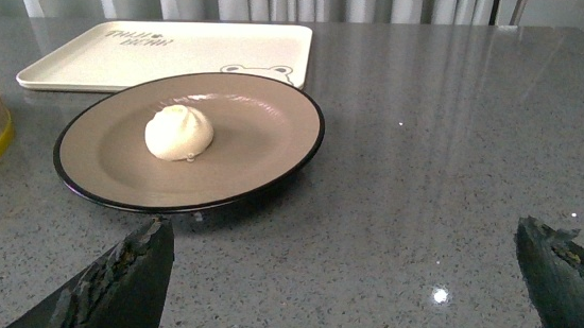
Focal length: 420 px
In camera coordinates, the beige plate at (268, 123) has a depth of 41.0 cm.
Compared with the jaws, the beige plate at (268, 123) is off to the left.
